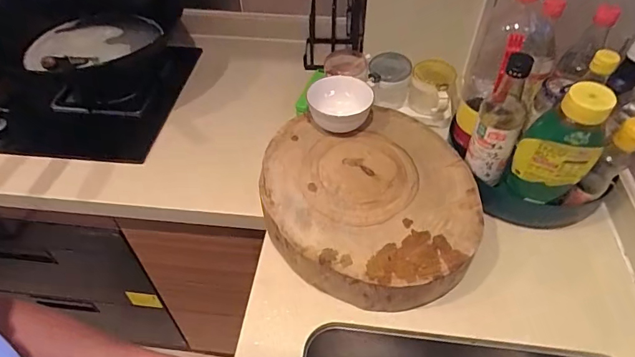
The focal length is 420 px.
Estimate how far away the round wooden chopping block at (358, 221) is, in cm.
67.8
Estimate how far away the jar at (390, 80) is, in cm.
85.1
